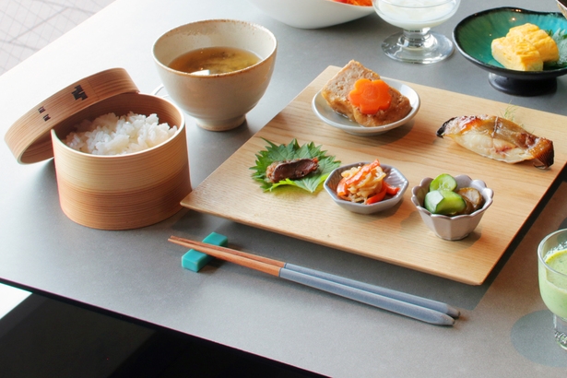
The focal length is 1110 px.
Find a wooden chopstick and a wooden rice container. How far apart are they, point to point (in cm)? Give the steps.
Wooden chopstick: pixel (334, 283), depth ≈ 81.6 cm
Wooden rice container: pixel (108, 174), depth ≈ 85.1 cm
Offset across the image ≈ 19.1 cm
Depth offset = 85.1 - 81.6 = 3.5 cm
Total distance = √(offset across the image² + depth offset²) = √(19.1² + 3.5²) = 19.4 cm
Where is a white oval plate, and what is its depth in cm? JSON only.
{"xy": [302, 3], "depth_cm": 113.2}
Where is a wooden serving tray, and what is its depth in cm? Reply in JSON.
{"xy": [414, 166], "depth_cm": 93.0}
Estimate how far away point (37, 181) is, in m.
0.94
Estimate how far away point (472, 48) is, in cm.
108.6
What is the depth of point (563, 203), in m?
0.91
